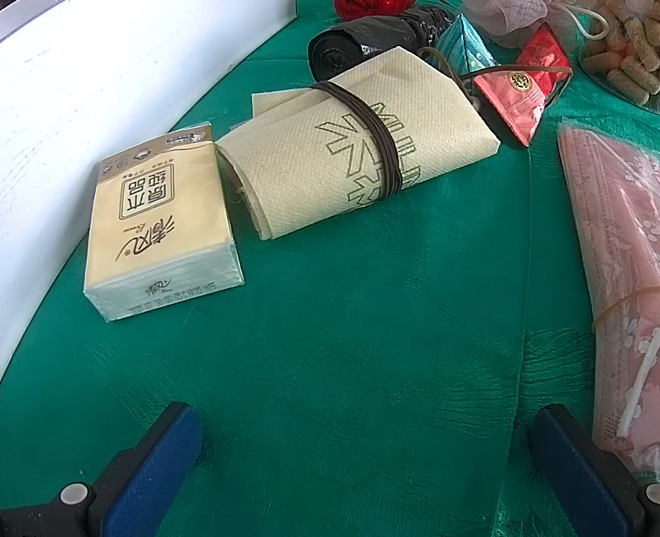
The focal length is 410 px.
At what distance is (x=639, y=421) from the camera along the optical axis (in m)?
0.075

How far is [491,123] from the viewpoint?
0.185m

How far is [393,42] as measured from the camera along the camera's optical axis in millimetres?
190

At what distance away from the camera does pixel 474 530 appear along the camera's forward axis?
8.6 cm

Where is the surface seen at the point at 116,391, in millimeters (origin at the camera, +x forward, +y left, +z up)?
(117, 72, -39)

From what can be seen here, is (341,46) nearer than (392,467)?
No

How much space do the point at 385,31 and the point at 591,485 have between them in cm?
21.4

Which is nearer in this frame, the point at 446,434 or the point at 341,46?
the point at 446,434

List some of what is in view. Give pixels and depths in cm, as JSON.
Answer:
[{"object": "black bag roll", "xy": [372, 36], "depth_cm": 18.3}, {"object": "red packet", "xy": [523, 90], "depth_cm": 17.5}, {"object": "tissue pack", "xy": [158, 224], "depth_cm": 12.7}, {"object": "banded beige cloth roll", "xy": [358, 149], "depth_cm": 13.8}]

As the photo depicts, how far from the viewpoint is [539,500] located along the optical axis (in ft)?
0.288

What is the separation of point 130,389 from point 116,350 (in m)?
0.017

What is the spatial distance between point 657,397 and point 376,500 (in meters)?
0.080

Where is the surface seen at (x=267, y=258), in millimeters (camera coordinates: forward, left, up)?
(146, 23, 4)

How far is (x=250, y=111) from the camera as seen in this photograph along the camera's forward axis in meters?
0.211

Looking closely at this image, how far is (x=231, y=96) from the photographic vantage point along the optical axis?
0.738ft

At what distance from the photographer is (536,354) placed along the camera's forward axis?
0.115m

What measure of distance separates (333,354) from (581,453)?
2.98 inches
